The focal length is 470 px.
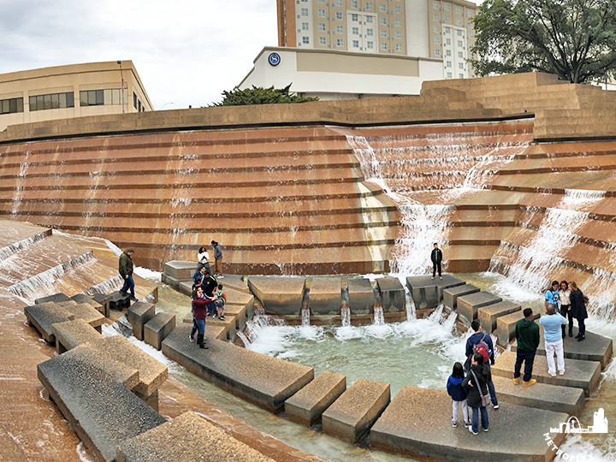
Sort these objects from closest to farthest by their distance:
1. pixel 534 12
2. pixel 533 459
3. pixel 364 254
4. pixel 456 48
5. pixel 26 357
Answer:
1. pixel 533 459
2. pixel 26 357
3. pixel 364 254
4. pixel 534 12
5. pixel 456 48

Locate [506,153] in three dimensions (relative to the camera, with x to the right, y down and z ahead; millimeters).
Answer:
(8528, -3334, 20266)

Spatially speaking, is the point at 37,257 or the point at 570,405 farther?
the point at 37,257

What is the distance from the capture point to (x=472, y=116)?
21.6m

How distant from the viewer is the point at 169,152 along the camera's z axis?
64.6 feet

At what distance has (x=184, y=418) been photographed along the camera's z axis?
4.97 meters

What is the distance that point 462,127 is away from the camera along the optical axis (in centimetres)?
2142

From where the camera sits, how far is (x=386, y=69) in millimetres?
44344

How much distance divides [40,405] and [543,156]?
63.2ft

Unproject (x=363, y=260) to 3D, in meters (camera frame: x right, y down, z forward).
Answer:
(1.93, 1.03, 16.50)

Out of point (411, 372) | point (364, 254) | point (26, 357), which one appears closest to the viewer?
point (26, 357)

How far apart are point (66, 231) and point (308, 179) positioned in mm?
10288

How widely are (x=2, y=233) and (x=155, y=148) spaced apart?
22.9 feet

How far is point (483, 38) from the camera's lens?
32.4 meters

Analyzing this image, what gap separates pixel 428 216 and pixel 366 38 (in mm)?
51889

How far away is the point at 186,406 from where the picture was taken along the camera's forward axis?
23.3 ft

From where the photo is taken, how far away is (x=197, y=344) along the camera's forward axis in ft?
32.2

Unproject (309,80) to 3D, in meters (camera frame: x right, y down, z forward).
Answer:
(0.11, -13.39, 41.97)

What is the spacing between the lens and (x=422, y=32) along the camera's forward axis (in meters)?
66.1

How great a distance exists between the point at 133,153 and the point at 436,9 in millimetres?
60818

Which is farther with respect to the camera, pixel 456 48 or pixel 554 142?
pixel 456 48

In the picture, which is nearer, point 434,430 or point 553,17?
point 434,430

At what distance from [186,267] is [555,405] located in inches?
456
